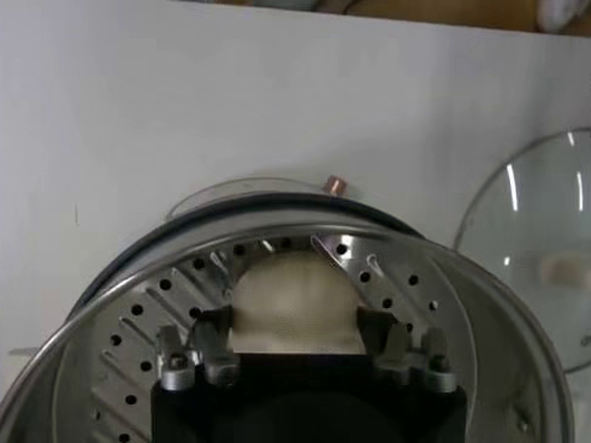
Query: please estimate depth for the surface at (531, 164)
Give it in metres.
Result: approximately 0.421 m
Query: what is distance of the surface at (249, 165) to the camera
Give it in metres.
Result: approximately 0.364 m
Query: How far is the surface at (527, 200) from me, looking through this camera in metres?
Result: approximately 0.430 m
